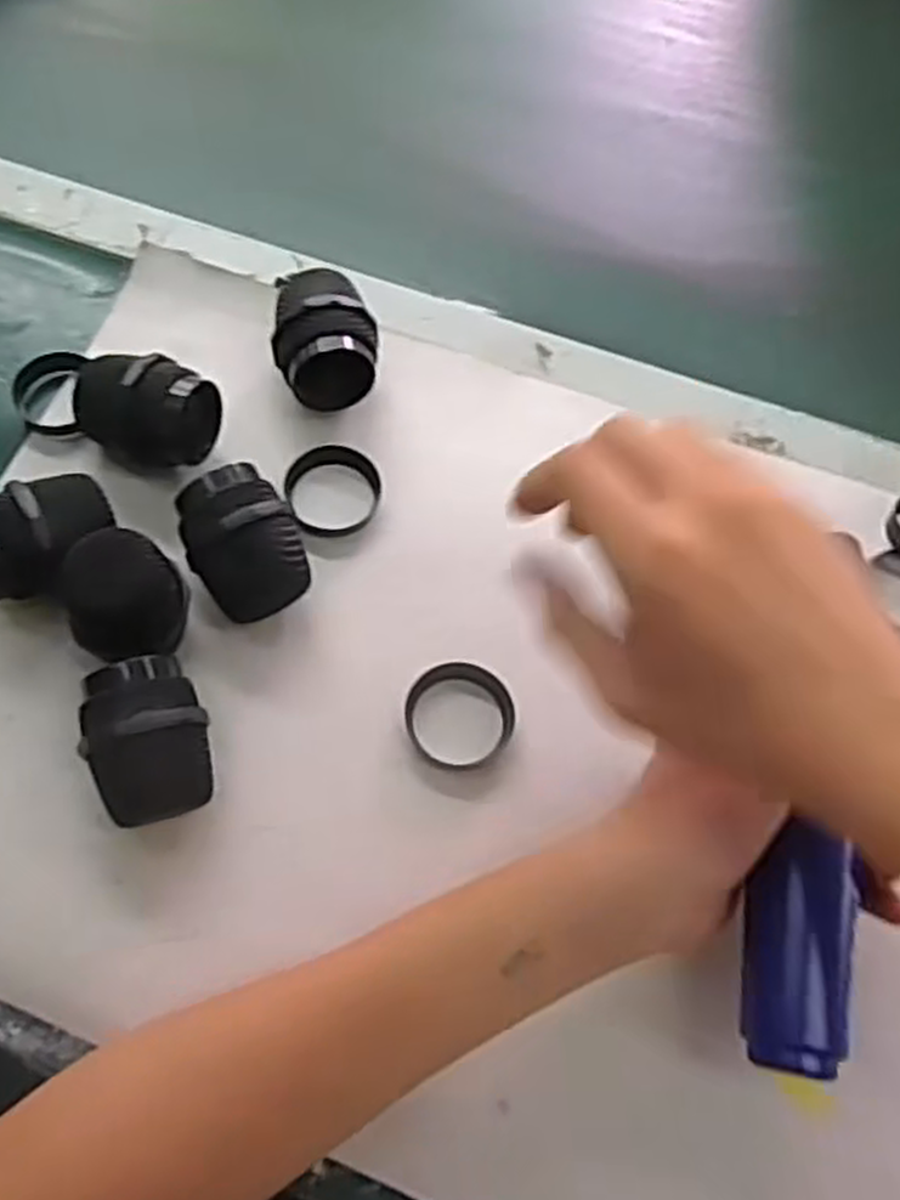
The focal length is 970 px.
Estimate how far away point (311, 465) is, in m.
0.435
